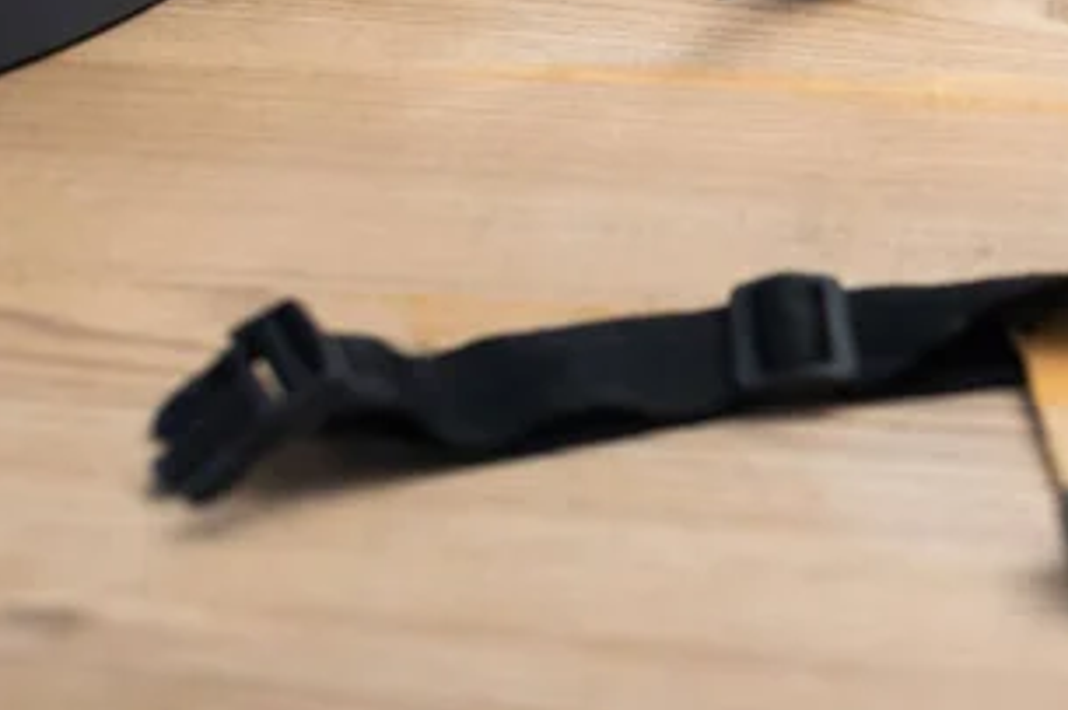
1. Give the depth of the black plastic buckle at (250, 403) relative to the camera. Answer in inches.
I'd estimate 45.0 inches.
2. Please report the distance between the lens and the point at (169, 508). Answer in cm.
It's about 114.5 centimeters away.
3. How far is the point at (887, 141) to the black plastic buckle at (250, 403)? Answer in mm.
About 237 millimeters, straight-line.
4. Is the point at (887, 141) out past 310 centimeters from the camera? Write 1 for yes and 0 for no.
0
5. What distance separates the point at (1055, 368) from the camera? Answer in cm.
I'd say 118.6 centimeters.
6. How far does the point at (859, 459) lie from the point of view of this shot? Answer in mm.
About 1164 millimeters from the camera.
